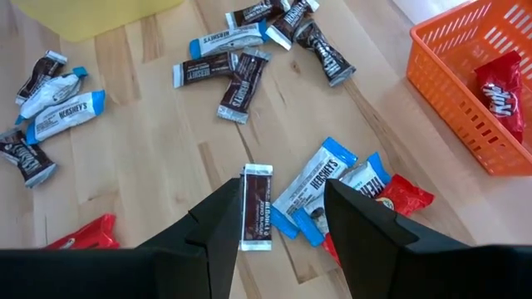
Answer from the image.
Where is the red wrapper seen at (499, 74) located with respect to the camera? Answer as x, y, z in centimetres, with axes x right, y down, z forward.
=> (21.1, -6.6, 23.9)
